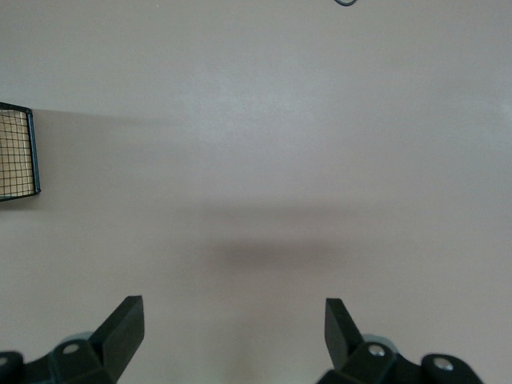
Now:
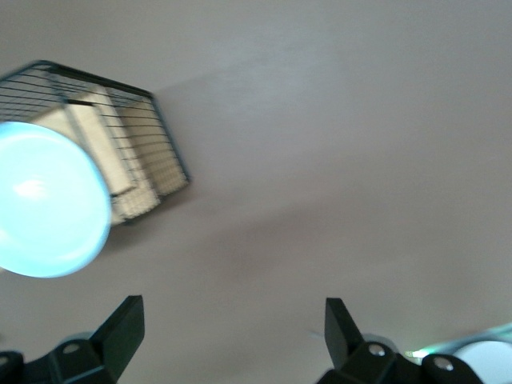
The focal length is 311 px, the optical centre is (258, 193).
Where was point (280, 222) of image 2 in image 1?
[103, 258]
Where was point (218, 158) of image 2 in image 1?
[69, 185]
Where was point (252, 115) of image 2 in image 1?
[109, 161]
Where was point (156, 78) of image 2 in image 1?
[39, 99]
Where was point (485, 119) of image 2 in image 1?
[294, 239]
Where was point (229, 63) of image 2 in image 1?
[104, 113]
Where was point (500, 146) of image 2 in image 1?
[300, 264]
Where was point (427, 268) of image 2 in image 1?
[215, 343]
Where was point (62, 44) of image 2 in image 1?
out of view
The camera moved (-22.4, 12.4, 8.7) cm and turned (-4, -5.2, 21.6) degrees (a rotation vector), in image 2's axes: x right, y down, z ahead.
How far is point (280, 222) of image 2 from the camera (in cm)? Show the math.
Match in image 1: (103, 258)
Lens distortion: small
With the camera's turn undone = (103, 258) rotated by (4, 5.2, -21.6) degrees = (167, 279)
Shift in x = 167 - 280 = -113 px
Pixels from centre = 167 - 258 = -91 px
Depth = (focal length × move right - pixels from centre × move ahead) / shift = (311 × (-22.4) - (-91) × 8.7) / (-113) = (-6966.4 - (-791.7)) / (-113) = -6174.7 / (-113) = 54.6 cm
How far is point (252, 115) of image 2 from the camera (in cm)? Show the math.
Match in image 1: (109, 161)
Lens distortion: small
With the camera's turn undone = (109, 161) rotated by (4, 5.2, -21.6) degrees = (136, 191)
Shift in x = 136 - 252 = -116 px
Pixels from centre = 136 - 258 = -122 px
Depth = (focal length × move right - pixels from centre × move ahead) / shift = (311 × (-22.4) - (-122) × 8.7) / (-116) = (-6966.4 - (-1061.4)) / (-116) = -5905 / (-116) = 50.9 cm
